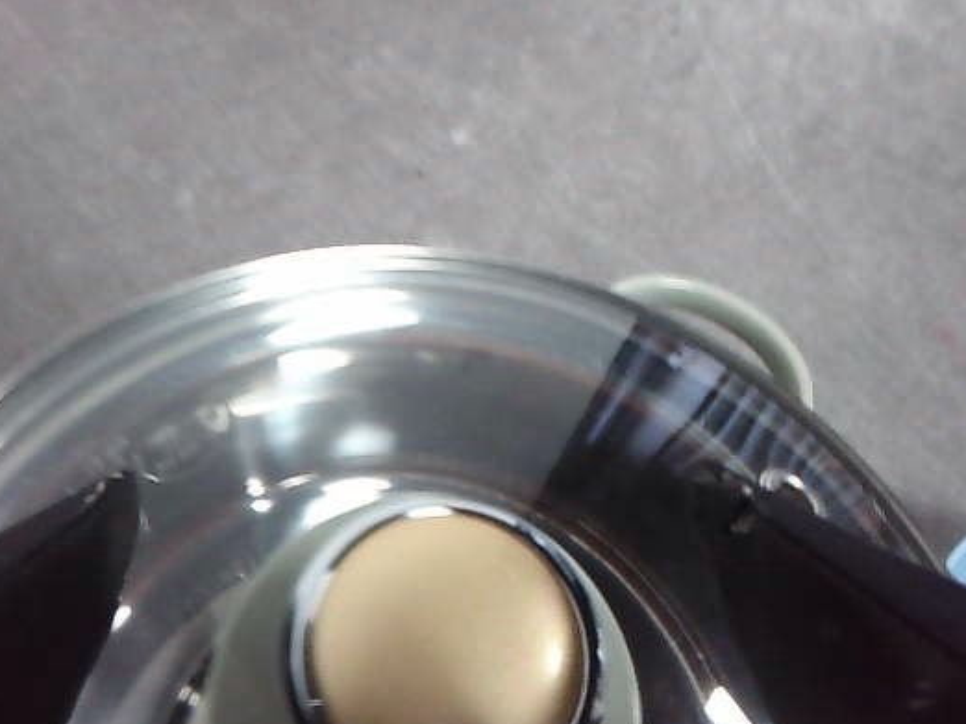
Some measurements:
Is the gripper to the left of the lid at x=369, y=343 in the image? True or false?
false
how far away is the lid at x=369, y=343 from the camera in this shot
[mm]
223 mm
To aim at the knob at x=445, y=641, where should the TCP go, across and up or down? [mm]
right 3 mm, then down 13 mm
